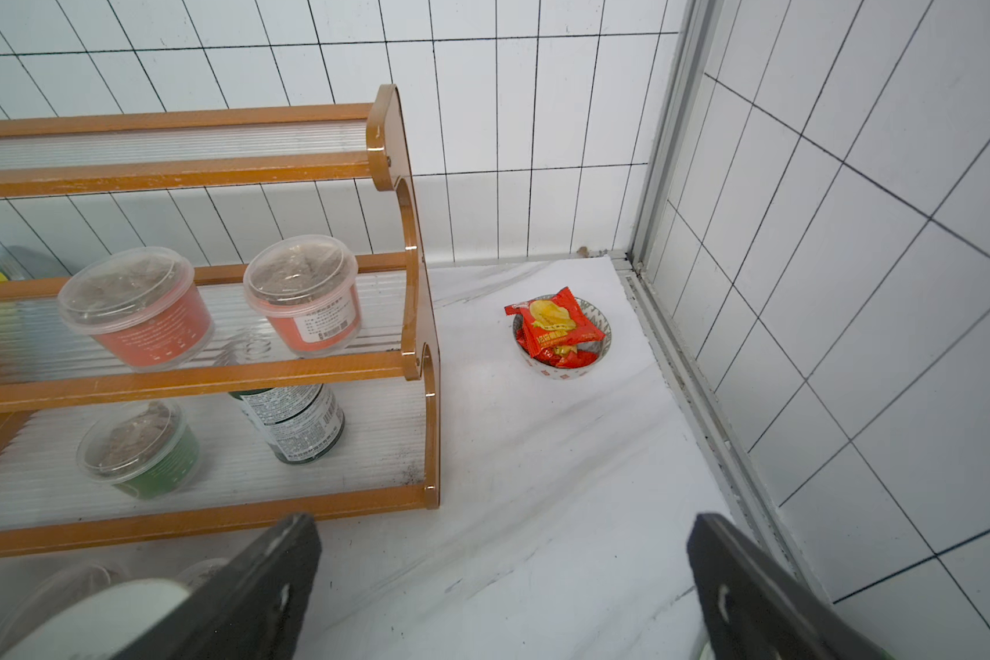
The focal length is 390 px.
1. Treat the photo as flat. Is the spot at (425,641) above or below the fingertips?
Below
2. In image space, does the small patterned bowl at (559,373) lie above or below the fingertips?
Above
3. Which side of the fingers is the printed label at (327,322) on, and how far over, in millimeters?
135 millimetres left
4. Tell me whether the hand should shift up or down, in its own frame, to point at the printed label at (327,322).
Down
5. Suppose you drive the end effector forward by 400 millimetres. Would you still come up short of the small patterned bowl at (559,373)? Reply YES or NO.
NO
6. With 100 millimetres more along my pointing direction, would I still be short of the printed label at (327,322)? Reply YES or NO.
YES
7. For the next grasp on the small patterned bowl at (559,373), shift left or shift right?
Right
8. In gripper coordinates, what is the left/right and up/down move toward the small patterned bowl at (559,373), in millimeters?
59 millimetres right, then 166 millimetres down
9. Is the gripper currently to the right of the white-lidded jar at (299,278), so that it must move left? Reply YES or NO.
YES
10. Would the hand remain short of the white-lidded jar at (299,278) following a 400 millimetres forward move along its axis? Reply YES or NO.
NO
